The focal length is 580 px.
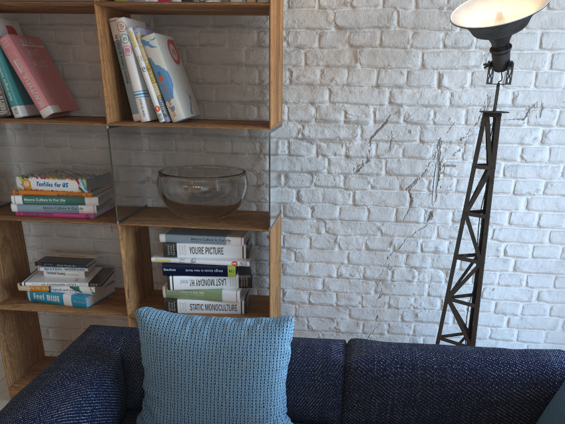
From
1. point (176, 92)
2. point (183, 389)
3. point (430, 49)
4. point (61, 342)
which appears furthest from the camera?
point (61, 342)

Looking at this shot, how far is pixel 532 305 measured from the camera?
2.81m

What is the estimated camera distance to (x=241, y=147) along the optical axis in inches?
111

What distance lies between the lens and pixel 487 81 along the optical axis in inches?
90.9

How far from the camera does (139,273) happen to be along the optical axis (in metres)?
2.76

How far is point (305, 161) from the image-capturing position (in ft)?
9.20

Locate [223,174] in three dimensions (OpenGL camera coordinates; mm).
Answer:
(-275, 172, -2838)

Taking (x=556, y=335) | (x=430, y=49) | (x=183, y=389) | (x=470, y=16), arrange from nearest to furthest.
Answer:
1. (x=183, y=389)
2. (x=470, y=16)
3. (x=430, y=49)
4. (x=556, y=335)

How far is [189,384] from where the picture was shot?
71.4 inches

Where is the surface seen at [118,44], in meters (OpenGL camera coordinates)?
(-0.64, 0.64, -2.48)

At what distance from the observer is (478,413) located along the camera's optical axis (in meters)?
1.86

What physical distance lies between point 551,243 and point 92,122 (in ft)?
6.91

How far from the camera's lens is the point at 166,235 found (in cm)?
261

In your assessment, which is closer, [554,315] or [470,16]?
[470,16]

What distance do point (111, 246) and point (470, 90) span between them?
6.09 feet

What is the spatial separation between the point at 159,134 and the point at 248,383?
1.47 meters

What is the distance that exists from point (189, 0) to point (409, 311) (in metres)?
1.68

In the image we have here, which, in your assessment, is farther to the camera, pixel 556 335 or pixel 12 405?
pixel 556 335

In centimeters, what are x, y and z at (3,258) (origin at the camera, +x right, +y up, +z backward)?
(-133, -22, -281)

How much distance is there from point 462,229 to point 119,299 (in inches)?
64.0

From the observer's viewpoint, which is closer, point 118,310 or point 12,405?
point 12,405

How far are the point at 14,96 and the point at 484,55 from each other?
1963 millimetres

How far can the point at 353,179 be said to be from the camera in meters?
2.79
